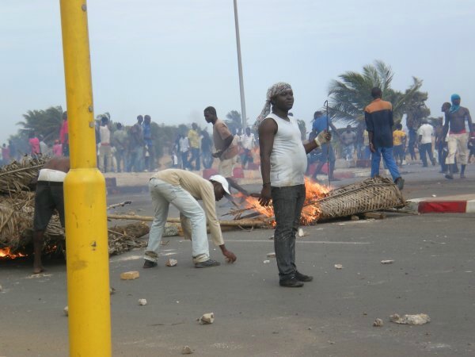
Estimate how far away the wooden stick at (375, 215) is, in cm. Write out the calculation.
Endpoints: (363, 216), (385, 215)
Actual span ≈ 32.4 cm
Apparent span = √((385 − 363)² + (216 − 215)²) = 22 px
Focal length ≈ 790 px
Depth = focal length × actual span ÷ apparent span = 790 × 32.4 ÷ 22 = 1163.5 cm
